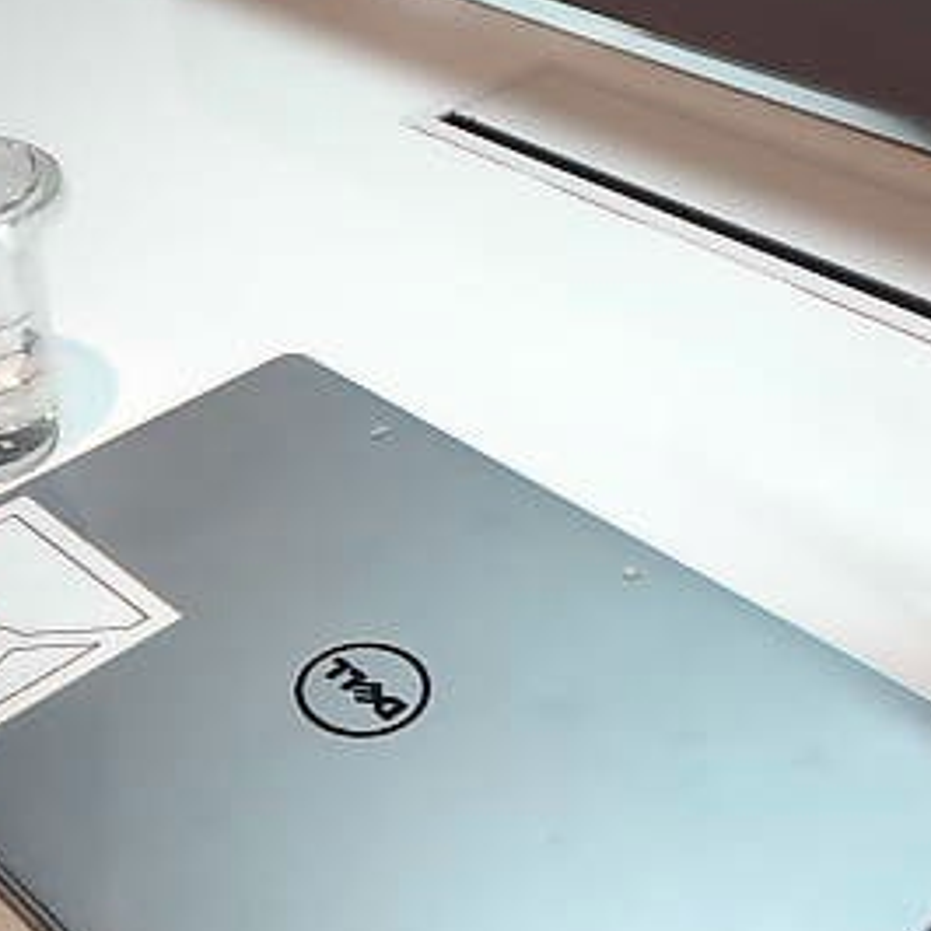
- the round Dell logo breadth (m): 0.039
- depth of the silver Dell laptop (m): 0.440
